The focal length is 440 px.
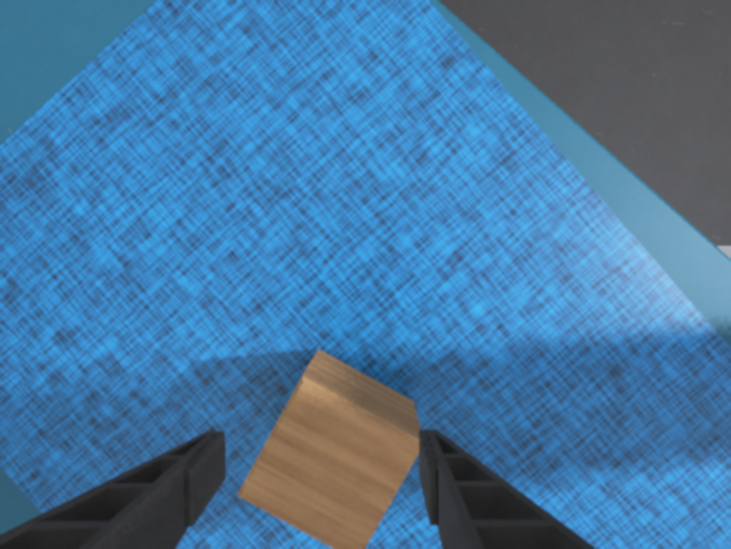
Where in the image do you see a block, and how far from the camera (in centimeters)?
(336, 455), 16.3 centimeters

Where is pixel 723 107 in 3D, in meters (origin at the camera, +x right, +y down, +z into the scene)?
(0.665, -0.309, 0.821)

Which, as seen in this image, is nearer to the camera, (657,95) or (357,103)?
(357,103)

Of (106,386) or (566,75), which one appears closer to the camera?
(106,386)

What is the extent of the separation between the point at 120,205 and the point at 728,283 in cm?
29.5

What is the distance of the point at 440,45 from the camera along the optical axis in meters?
0.208

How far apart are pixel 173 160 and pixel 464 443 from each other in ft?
0.643

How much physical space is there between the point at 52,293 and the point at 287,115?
144 millimetres

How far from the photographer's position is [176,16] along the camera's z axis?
21.0 cm

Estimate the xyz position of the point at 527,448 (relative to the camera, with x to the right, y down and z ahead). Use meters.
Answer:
(0.078, 0.084, 0.214)

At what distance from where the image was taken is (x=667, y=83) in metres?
0.822

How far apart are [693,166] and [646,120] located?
0.123 metres

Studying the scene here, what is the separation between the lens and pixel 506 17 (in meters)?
0.823

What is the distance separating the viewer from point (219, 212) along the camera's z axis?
213 millimetres

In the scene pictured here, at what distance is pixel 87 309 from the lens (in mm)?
216

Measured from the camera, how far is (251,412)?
0.216m

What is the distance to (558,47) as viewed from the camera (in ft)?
2.701
